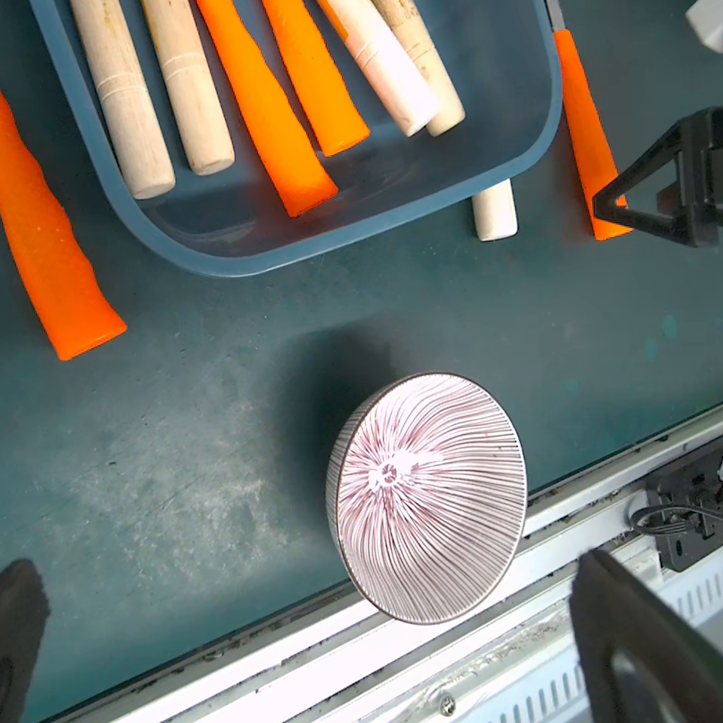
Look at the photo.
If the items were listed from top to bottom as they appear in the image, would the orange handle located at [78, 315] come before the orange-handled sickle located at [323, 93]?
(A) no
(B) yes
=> (A)
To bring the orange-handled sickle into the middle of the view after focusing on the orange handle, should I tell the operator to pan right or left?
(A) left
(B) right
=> (B)
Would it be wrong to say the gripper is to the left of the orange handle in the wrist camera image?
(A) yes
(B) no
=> (A)
